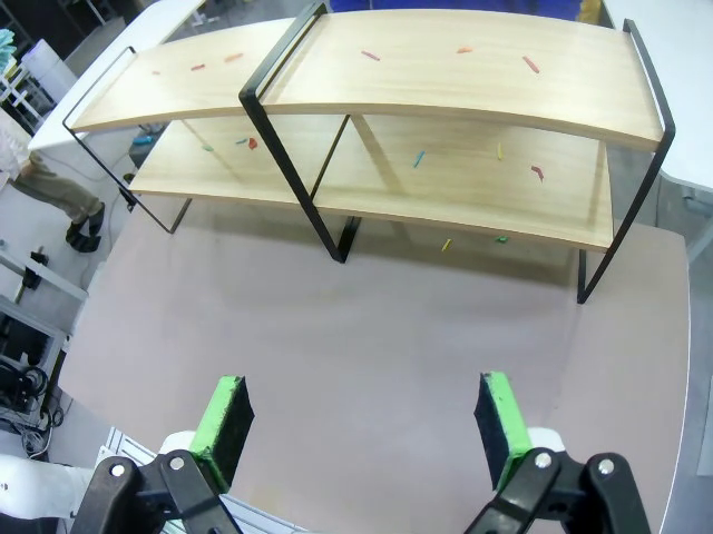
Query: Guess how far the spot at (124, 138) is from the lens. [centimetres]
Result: Looks like 241.6 cm.
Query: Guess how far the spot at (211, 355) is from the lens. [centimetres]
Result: Looks like 66.1 cm.
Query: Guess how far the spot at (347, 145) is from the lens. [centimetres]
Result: Looks like 58.3 cm.
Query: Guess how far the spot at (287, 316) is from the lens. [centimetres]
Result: Looks like 65.9 cm.
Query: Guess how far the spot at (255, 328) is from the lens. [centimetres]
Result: Looks like 66.4 cm.
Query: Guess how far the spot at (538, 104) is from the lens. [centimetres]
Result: Looks like 30.4 cm.
